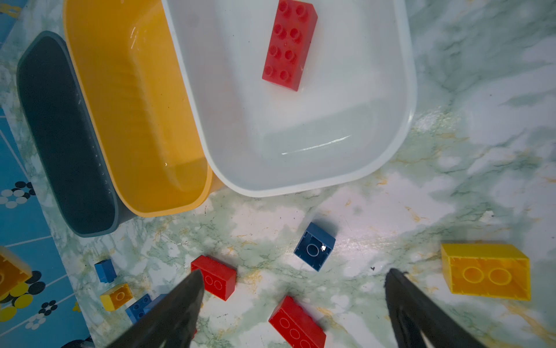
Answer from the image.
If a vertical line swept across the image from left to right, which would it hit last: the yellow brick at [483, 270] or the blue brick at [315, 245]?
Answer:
the yellow brick
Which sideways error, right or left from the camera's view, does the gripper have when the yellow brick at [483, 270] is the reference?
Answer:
left
